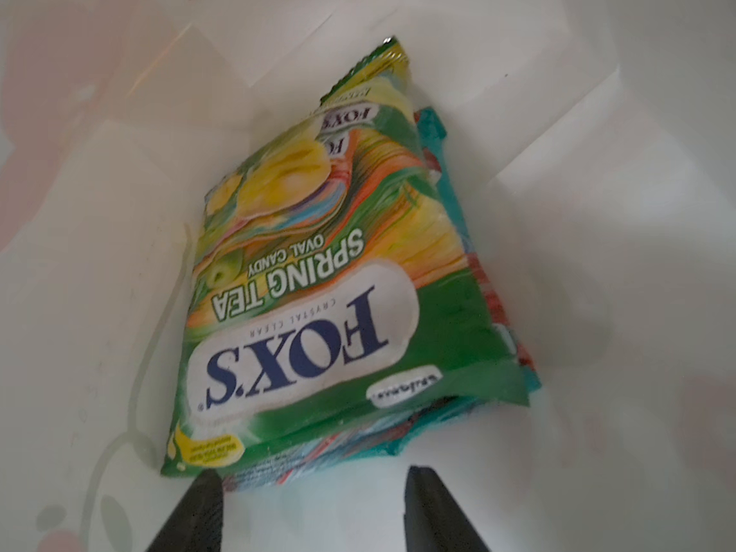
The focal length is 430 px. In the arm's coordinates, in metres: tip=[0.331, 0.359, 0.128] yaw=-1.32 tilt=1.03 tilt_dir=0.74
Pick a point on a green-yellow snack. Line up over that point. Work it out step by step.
Green-yellow snack: pixel (305, 284)
Where the gripper would land: (476, 466)
Offset right in the image ≈ -0.037 m
Offset up in the image ≈ 0.062 m
Image right, in the arm's axes = (cos(yaw), sin(yaw)) = (cos(-1.32), sin(-1.32)) = (0.248, -0.969)
Image up, in the arm's axes = (-sin(yaw), cos(yaw)) = (0.969, 0.248)
Move = offset right × image right + offset up × image up = -0.037 × (0.248, -0.969) + 0.062 × (0.969, 0.248) = (0.051, 0.051) m
Target = tip + move = (0.331, 0.359) + (0.051, 0.051) = (0.382, 0.410) m
Distance to move = √(0.051² + 0.051²) = 0.072 m
Lined up already (within 0.02 m)? 0.072 ≥ 0.02, so no
